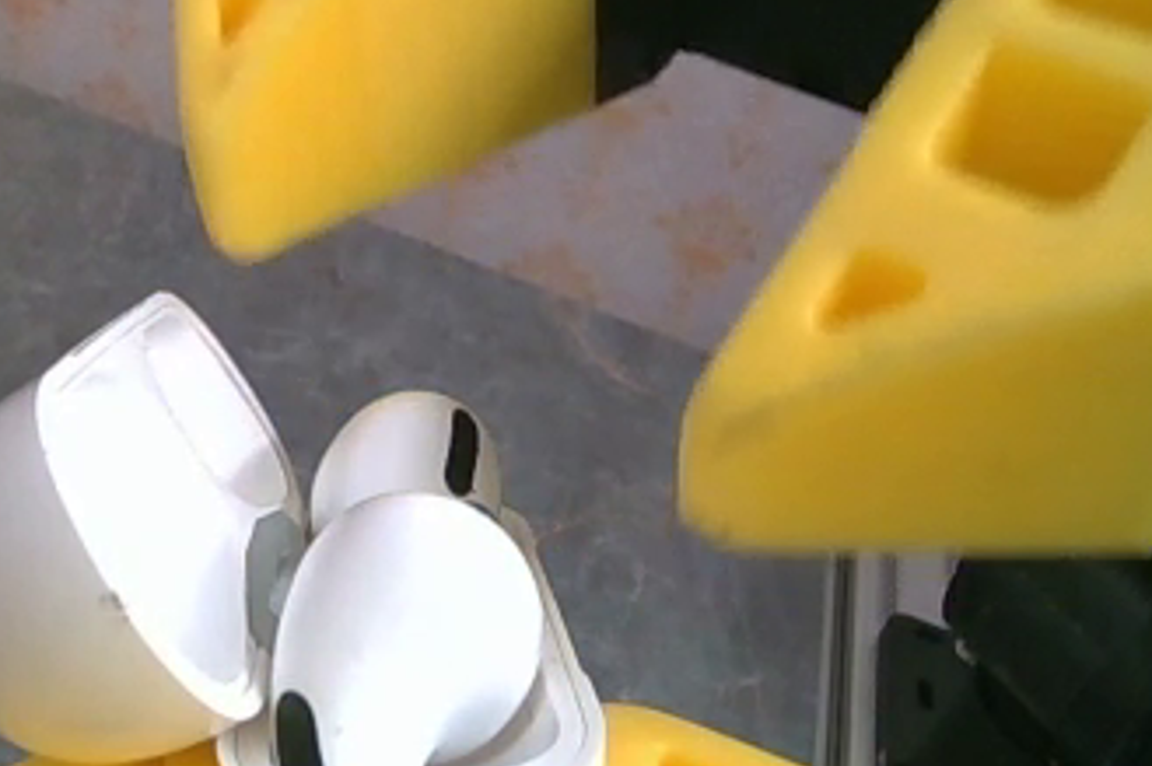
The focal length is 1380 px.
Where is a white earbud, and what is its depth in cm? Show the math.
Pixel: (407, 652)
Edges: (278, 641), (540, 641)
Apparent size = 540 - 278 = 262 px
Actual size ≈ 1.4 cm
Distance from the camera = focal length × actual size / apparent size = 1380 × 1.4 / 262 = 7.4 cm
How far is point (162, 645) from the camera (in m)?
0.066
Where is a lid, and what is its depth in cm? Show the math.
Pixel: (113, 519)
Edges: (8, 399), (225, 725)
Apparent size = √((225 - 8)² + (725 - 399)²) = 392 px
Actual size ≈ 2.0 cm
Distance from the camera = focal length × actual size / apparent size = 1380 × 2.0 / 392 = 7.0 cm
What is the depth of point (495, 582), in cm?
7.5
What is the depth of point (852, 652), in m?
0.554
